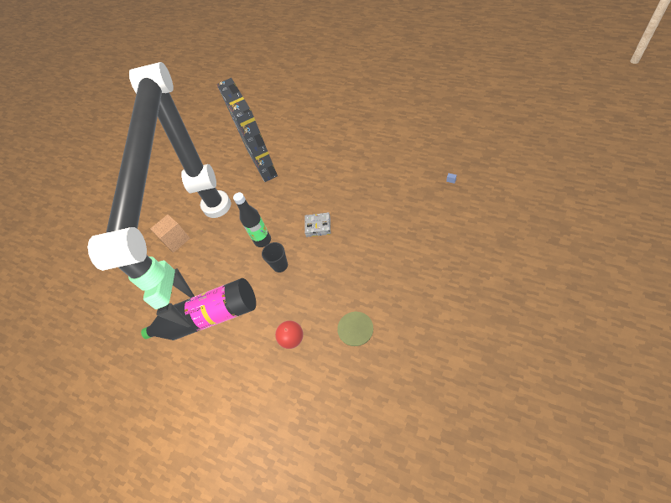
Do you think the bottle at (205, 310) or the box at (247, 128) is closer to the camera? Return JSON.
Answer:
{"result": "bottle"}
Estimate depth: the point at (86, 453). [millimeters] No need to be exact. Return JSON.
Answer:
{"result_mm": 1113}
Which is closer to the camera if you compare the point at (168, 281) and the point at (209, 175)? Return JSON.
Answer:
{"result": "point at (168, 281)"}
